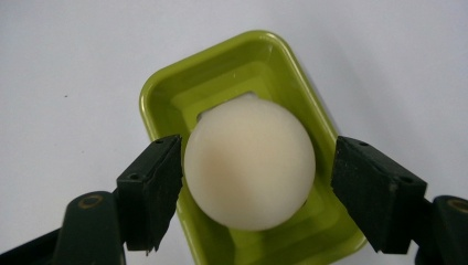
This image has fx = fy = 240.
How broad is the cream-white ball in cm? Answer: around 6.4cm
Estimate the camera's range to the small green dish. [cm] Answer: around 14.5cm
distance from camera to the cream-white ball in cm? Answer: around 11.0cm
